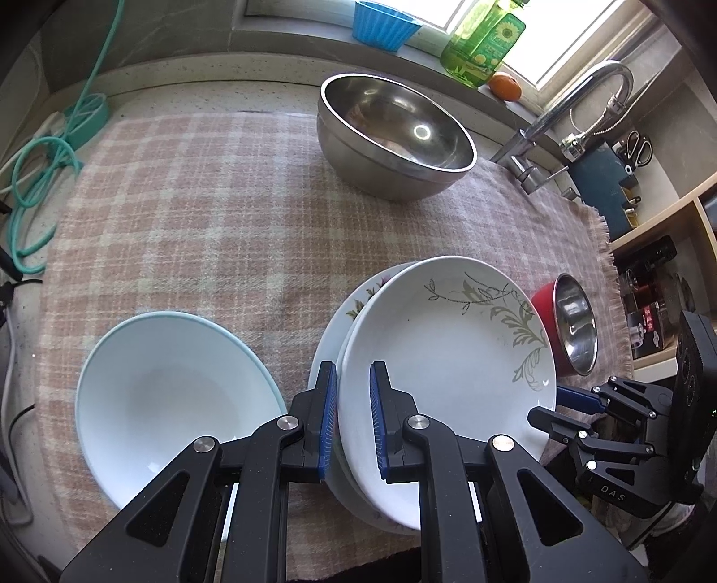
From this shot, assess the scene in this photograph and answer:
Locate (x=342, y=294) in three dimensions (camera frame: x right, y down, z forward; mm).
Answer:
(-8, -3, 198)

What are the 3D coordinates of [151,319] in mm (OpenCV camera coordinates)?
(-92, 9, 100)

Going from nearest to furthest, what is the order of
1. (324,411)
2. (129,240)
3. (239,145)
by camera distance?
(324,411) < (129,240) < (239,145)

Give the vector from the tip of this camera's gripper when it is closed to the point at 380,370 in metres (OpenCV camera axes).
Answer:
(0.011, -0.005, -0.020)

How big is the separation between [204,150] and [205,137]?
2.3 centimetres

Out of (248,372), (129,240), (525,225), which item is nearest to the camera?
(248,372)

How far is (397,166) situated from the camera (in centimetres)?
17.0

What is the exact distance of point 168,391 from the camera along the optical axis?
118 millimetres

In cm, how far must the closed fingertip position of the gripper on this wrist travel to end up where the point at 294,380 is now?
5.6

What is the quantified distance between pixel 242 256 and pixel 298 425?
0.460 feet

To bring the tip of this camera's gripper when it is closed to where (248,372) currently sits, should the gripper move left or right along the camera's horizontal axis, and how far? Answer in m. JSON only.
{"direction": "left", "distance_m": 0.047}

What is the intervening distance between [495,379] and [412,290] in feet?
0.339

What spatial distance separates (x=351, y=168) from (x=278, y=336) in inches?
5.21

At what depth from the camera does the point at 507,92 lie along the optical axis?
0.370 metres

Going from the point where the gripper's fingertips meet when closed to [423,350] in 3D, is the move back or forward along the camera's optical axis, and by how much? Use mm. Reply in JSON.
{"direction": "forward", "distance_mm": 42}

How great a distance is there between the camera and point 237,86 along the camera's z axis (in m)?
0.285

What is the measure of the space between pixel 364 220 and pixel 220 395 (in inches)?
6.80

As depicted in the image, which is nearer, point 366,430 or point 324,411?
point 324,411

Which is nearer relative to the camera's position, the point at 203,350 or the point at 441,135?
the point at 203,350

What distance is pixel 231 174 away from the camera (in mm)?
199

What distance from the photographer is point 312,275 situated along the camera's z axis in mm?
194

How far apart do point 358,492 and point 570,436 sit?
0.146 meters

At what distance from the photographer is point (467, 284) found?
0.603ft

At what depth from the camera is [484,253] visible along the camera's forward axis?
0.264 metres

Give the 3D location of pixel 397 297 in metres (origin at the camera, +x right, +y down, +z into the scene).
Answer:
(0.025, -0.001, 0.155)

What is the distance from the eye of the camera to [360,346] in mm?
135

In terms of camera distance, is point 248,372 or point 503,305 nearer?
point 248,372
